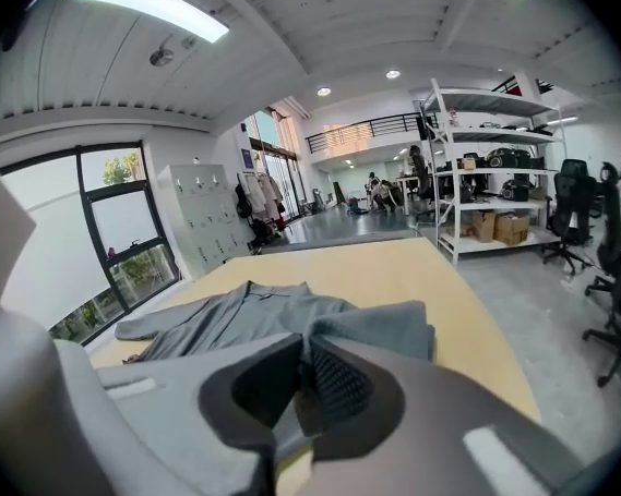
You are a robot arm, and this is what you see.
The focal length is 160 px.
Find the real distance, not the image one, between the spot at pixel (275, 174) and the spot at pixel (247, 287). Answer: 5.22 m
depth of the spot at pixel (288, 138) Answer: 5.96 m
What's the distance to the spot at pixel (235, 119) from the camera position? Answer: 2.28 m
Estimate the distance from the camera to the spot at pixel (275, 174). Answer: 4.98 m
